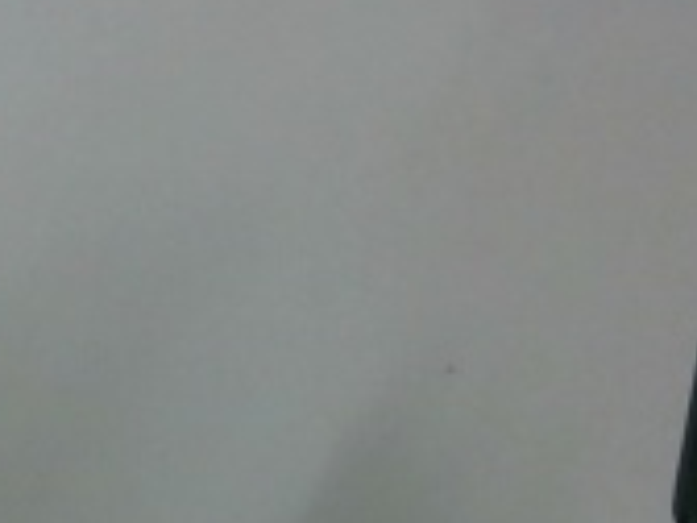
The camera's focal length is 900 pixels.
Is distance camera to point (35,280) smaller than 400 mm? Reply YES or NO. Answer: YES
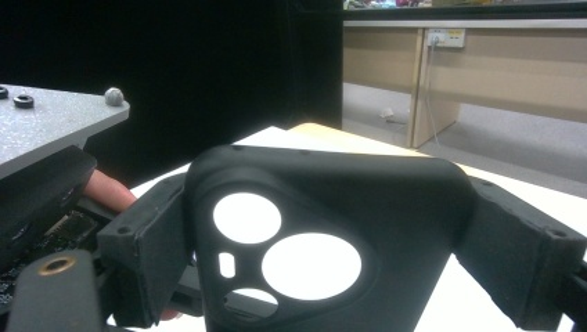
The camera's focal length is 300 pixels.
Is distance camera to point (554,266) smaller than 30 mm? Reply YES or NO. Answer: NO
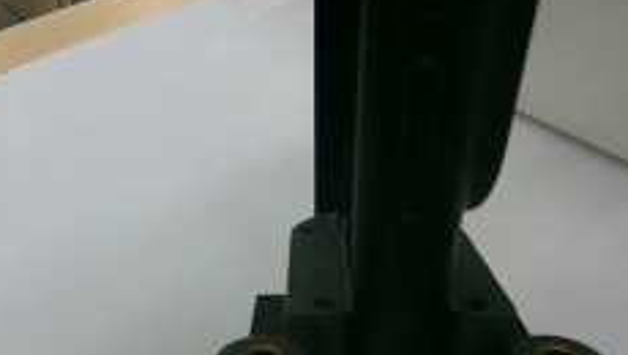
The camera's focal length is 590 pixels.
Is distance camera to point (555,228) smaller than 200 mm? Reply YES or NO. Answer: NO
